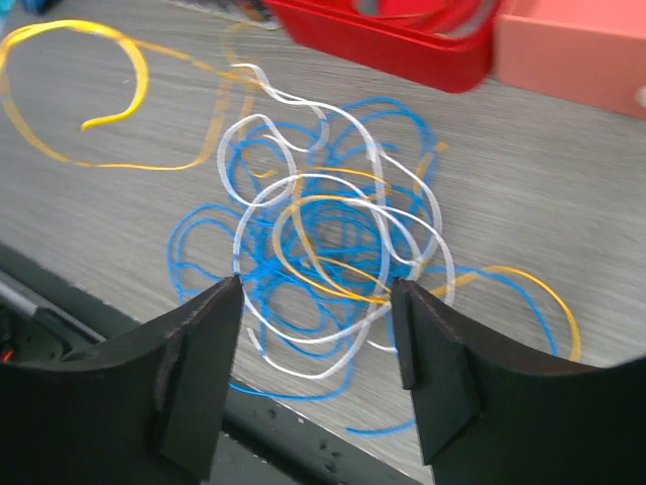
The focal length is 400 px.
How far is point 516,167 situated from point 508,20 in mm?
90

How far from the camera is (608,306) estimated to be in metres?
0.229

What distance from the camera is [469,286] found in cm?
25.9

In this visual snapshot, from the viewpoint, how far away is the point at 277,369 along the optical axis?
30.0 cm

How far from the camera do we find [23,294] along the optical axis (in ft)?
1.400

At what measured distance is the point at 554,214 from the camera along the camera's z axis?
247 millimetres

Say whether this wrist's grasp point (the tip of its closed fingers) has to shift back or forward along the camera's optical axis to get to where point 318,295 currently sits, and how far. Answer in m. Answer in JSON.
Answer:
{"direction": "forward", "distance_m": 0.145}

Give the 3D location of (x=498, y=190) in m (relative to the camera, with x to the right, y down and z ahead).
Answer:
(0.116, -0.034, 0.262)

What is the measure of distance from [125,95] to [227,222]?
7.92 inches

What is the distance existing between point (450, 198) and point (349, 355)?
5.13 inches

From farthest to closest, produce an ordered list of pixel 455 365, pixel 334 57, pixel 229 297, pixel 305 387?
1. pixel 334 57
2. pixel 305 387
3. pixel 229 297
4. pixel 455 365

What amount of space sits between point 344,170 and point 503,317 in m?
0.153

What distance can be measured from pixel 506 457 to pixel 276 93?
0.329 m

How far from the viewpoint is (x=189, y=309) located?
10.8 centimetres

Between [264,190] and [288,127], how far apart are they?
0.056m

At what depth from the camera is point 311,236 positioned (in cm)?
30.5

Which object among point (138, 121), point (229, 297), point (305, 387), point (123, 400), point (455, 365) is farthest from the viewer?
point (138, 121)

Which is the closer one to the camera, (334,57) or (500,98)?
(500,98)

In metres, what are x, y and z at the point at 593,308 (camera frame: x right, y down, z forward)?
(0.159, 0.040, 0.232)

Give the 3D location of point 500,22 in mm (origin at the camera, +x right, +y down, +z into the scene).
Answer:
(97, -121, 216)

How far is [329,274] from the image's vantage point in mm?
284

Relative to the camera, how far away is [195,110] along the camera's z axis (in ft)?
1.221

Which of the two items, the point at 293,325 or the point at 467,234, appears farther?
the point at 293,325

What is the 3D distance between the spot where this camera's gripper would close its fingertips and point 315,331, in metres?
0.151

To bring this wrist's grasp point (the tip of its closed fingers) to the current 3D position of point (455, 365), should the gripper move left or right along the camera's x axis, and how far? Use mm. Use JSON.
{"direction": "right", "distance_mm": 31}

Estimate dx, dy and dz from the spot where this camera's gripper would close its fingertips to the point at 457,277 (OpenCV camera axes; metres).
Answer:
(0.091, 0.005, 0.113)

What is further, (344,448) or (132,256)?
(132,256)
